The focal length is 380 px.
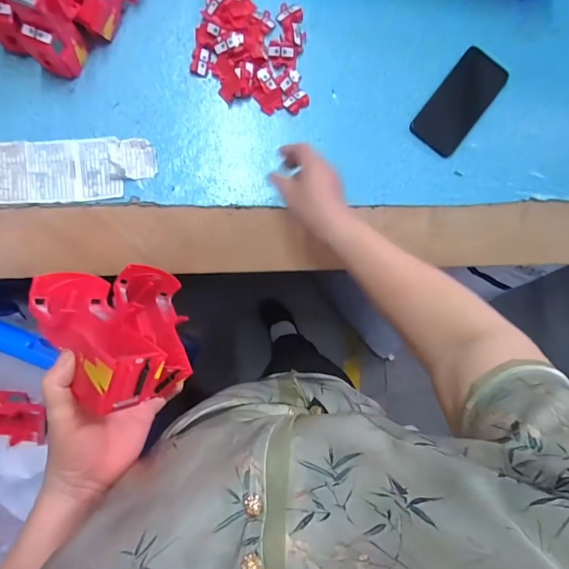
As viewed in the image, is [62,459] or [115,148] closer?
[62,459]

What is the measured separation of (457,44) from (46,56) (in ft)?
1.905

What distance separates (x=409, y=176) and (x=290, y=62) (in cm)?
24.4

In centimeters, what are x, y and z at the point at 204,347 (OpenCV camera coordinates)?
(-23.6, 18.7, 112.4)

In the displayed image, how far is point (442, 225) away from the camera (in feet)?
1.907

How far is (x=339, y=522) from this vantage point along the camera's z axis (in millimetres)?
189

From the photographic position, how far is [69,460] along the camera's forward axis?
12.30 inches

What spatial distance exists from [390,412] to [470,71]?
969 mm

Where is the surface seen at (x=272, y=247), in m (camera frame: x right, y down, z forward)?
(-0.018, -0.055, 0.562)

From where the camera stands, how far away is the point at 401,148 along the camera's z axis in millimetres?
572

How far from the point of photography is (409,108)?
570 mm

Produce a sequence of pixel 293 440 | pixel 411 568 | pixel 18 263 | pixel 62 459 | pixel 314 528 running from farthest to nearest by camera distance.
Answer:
pixel 18 263, pixel 62 459, pixel 293 440, pixel 314 528, pixel 411 568

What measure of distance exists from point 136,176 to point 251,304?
0.675 meters

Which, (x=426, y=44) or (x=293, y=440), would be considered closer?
(x=293, y=440)

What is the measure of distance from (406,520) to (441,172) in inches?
20.35

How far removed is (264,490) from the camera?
0.691 ft

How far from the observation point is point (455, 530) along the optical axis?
0.165m

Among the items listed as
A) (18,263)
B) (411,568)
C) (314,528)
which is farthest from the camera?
(18,263)

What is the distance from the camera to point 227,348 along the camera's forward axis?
1155mm

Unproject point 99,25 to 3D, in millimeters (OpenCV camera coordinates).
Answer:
(-252, -353, 519)

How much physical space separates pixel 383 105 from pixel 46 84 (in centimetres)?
49.2

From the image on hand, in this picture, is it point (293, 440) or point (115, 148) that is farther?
point (115, 148)

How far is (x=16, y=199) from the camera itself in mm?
541
